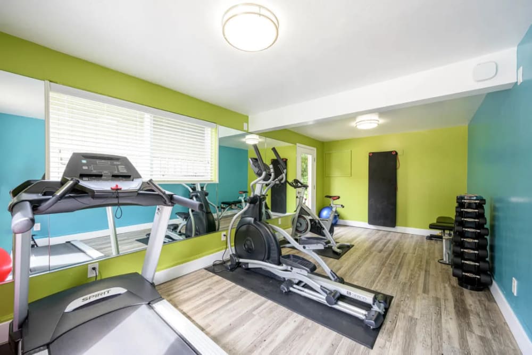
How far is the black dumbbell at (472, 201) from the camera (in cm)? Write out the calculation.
Endpoints: (456, 199), (485, 201)
True size: about 33.0 cm
Size in the image = sqrt((485 - 456)^2 + (201 - 199)^2) = 29 px
Focal length: about 210 px
Depth = focal length * true size / size in the image = 210 * 33.0 / 29 = 239.0 cm
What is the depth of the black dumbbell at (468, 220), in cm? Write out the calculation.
Endpoints: (454, 219), (486, 221)
True size: about 34.8 cm
Size in the image = sqrt((486 - 454)^2 + (221 - 219)^2) = 32 px
Depth = focal length * true size / size in the image = 210 * 34.8 / 32 = 228.4 cm
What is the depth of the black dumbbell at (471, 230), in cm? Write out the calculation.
Endpoints: (453, 230), (488, 232)
True size: about 38.5 cm
Size in the image = sqrt((488 - 453)^2 + (232 - 230)^2) = 35 px
Depth = focal length * true size / size in the image = 210 * 38.5 / 35 = 231.0 cm
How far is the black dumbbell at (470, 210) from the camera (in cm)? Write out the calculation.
Endpoints: (455, 210), (484, 211)
True size: about 32.3 cm
Size in the image = sqrt((484 - 455)^2 + (211 - 210)^2) = 29 px
Depth = focal length * true size / size in the image = 210 * 32.3 / 29 = 233.9 cm
